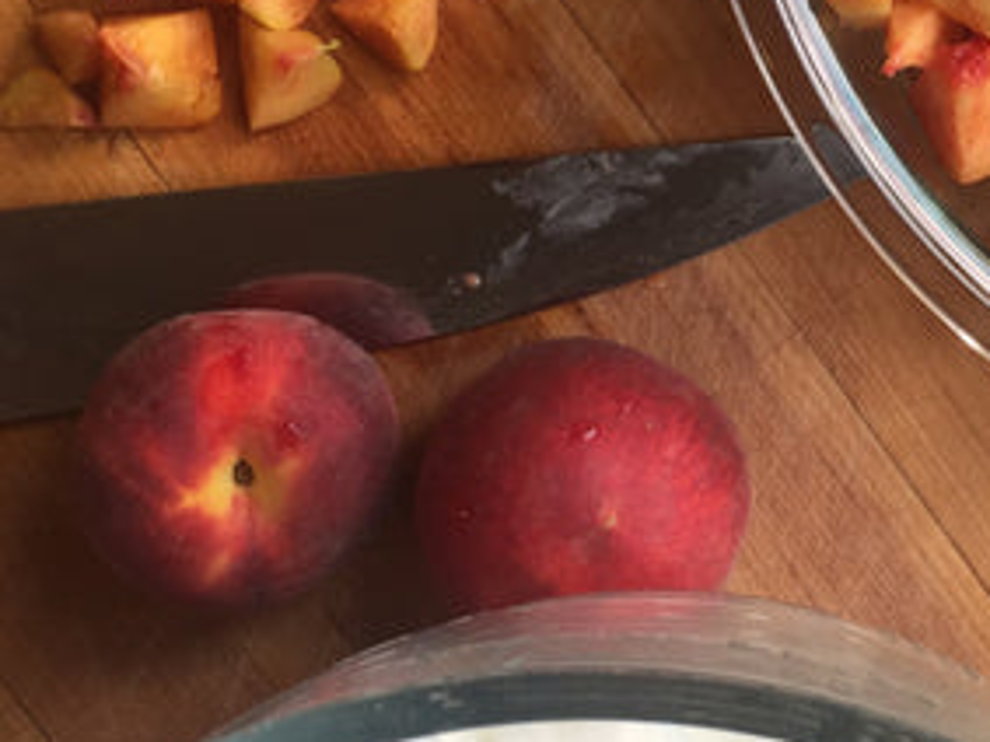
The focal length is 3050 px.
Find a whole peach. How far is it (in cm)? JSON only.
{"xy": [578, 477], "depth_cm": 57.8}
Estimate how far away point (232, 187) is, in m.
0.613
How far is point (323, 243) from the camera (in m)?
0.610
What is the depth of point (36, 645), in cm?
60.3
